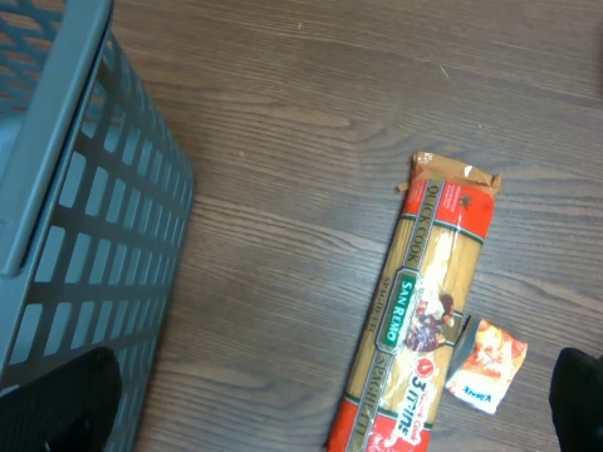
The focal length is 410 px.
Taking depth into account, the surface at column 587, row 172 and the surface at column 572, row 269 are 107mm apart.
The surface at column 47, row 417 lies at roughly 70mm from the camera.
The camera sees the surface at column 587, row 172 at a depth of 414mm.
The z-distance from the camera to the surface at column 221, row 362 is 406mm.
The distance between the lens and the surface at column 467, row 289 is 381mm.
